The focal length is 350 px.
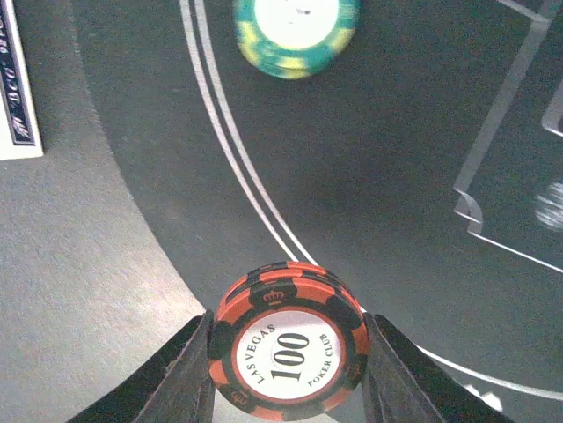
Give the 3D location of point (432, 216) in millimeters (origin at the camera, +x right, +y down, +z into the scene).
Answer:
(65, 2, 143)

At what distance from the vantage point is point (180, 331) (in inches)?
3.10

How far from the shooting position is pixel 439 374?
0.194ft

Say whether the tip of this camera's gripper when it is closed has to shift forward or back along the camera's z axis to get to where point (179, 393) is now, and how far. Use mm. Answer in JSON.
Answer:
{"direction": "back", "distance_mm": 27}

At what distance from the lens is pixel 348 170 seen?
141mm

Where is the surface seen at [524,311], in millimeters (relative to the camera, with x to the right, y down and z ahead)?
(109, 44, 150)

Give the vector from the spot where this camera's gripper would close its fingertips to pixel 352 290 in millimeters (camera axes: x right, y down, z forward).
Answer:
(30, 1, 54)

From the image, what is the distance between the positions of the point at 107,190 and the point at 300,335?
0.354 ft

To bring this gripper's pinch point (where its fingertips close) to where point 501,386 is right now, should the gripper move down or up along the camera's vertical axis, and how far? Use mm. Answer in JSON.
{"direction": "down", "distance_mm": 47}

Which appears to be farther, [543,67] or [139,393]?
[543,67]

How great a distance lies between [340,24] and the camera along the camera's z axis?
11.8cm

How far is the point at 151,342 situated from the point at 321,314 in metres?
0.110

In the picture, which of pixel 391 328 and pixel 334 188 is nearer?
pixel 391 328

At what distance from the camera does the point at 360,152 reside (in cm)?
13.9

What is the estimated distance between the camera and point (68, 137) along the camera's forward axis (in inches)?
5.61

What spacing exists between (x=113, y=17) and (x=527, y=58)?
0.528 feet

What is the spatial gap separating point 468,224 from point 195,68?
12.8cm

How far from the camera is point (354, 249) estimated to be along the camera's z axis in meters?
0.147

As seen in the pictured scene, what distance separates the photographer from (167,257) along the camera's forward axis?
0.150m

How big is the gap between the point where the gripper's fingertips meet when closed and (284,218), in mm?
58

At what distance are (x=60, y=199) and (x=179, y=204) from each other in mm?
53

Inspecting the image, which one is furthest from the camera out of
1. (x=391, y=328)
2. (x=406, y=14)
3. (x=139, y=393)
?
(x=406, y=14)

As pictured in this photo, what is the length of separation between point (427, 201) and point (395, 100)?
43 millimetres

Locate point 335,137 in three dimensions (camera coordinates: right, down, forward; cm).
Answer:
(2.3, -3.0, 13.9)

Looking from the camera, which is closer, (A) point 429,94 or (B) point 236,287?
(B) point 236,287

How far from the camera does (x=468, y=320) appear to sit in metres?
0.151

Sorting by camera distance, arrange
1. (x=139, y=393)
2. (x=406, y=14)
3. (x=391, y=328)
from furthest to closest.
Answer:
1. (x=406, y=14)
2. (x=391, y=328)
3. (x=139, y=393)
